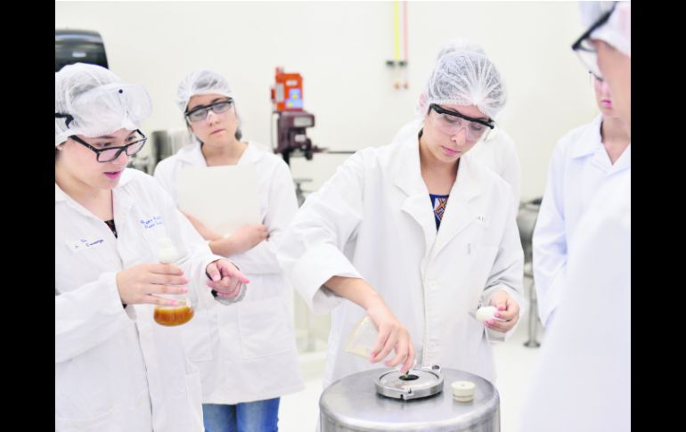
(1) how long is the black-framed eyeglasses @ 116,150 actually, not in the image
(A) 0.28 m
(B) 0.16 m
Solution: B
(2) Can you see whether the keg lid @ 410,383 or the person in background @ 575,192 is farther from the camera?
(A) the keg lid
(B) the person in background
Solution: B
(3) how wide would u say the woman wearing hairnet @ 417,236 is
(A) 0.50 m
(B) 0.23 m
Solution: A
